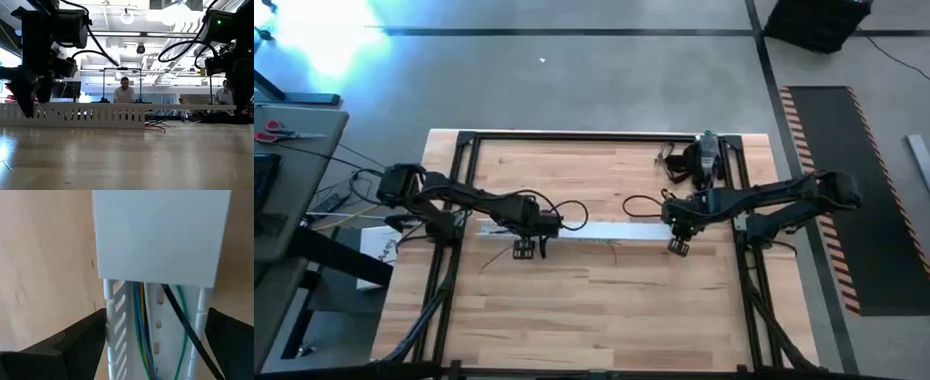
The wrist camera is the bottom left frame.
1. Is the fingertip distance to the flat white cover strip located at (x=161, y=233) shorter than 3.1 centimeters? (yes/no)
no
